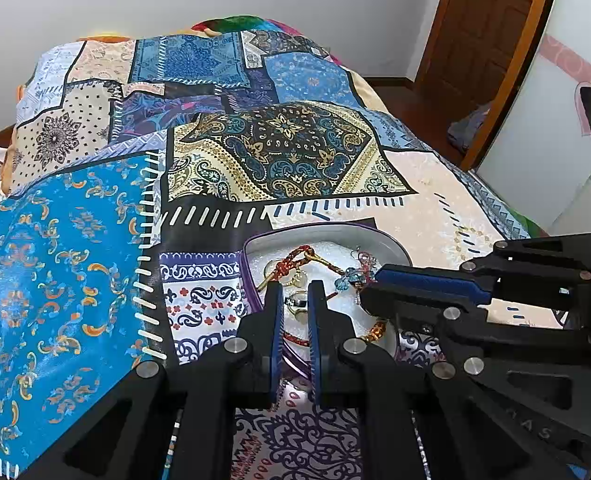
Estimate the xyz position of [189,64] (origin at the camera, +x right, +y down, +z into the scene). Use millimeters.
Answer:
(-232, -373, 506)

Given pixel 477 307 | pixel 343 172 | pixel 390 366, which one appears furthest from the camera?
pixel 343 172

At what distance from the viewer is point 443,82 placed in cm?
157.6

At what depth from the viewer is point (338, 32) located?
137.3cm

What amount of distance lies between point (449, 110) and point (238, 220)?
6.516 feet

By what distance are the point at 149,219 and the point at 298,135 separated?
0.159 metres

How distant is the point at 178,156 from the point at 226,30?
21.50 inches

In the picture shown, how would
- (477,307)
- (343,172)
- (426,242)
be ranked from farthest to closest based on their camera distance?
(343,172) → (426,242) → (477,307)

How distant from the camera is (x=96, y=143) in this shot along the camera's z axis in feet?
1.166

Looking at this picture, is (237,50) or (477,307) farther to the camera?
(237,50)

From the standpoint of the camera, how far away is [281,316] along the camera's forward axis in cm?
10.0

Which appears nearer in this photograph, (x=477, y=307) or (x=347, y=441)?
(x=477, y=307)

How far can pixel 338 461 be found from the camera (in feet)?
0.378

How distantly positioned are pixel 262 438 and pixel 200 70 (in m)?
0.631

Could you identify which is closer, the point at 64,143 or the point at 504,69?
the point at 64,143

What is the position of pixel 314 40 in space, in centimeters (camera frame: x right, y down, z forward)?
(10.9, -113.7, 135.5)

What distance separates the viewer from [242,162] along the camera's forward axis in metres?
0.221

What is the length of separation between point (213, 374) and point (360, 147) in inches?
11.10

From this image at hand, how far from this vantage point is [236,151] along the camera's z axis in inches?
8.66

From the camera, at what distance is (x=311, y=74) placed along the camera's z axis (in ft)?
1.838

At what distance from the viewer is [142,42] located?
0.470m

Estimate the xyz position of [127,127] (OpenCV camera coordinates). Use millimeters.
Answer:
(-273, -176, 382)

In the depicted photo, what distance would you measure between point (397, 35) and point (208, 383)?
219.2cm
